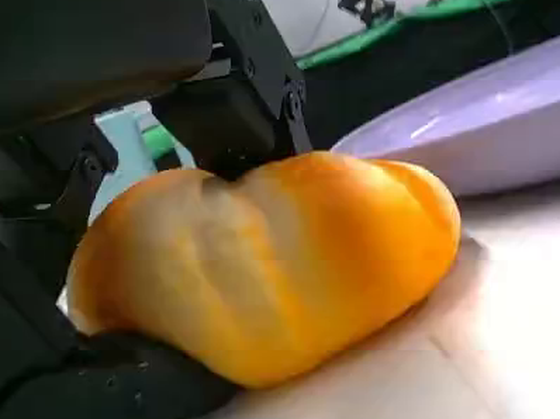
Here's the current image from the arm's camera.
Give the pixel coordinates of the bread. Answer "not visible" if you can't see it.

(270, 265)

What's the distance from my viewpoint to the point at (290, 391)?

approx. 121 mm

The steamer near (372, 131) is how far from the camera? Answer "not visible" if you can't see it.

not visible

